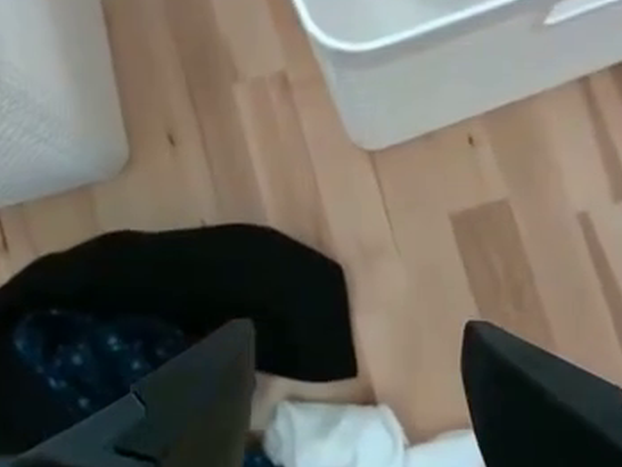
The limp black garment near (186,280) should sit in the middle of the final image. Trimming is not allowed, only adding canvas: which side, left or right? left
Measuring sideways from the limp black garment near (186,280), which edge of the frame, right or left, could a ruler reach only in the longest distance? right
